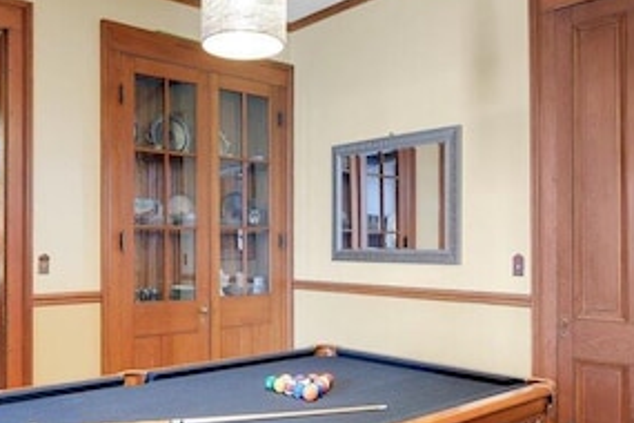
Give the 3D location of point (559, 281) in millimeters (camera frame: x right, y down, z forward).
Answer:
(1199, 359, 3372)

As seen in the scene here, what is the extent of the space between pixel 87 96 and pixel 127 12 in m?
0.63

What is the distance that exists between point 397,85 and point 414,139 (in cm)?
39

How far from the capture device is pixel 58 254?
363 centimetres

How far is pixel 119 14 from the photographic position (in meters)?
3.99

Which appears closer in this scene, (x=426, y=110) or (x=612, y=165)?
(x=612, y=165)

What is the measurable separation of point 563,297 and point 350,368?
1.34 metres

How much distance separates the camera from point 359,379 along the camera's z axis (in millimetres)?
2398

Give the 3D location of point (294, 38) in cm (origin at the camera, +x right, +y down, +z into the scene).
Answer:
(-18, -126, 488)

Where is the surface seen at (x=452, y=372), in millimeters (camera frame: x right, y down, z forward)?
(498, 609, 2466)

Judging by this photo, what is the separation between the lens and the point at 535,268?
346 cm

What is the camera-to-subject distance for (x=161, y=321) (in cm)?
407

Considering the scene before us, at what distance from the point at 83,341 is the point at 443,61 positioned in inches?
105

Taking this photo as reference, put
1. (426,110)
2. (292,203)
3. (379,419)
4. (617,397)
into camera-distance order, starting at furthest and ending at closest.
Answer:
1. (292,203)
2. (426,110)
3. (617,397)
4. (379,419)

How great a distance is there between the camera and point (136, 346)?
3.94 meters

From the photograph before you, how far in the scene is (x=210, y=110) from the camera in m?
4.42

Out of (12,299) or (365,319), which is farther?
(365,319)

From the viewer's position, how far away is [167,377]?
2.30m

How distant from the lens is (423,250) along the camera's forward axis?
13.0ft

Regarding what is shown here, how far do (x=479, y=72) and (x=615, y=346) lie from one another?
1604 mm

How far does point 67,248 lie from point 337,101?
2.06 metres

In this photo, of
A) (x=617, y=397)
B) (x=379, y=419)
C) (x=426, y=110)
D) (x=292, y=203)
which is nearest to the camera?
(x=379, y=419)

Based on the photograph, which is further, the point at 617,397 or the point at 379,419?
the point at 617,397
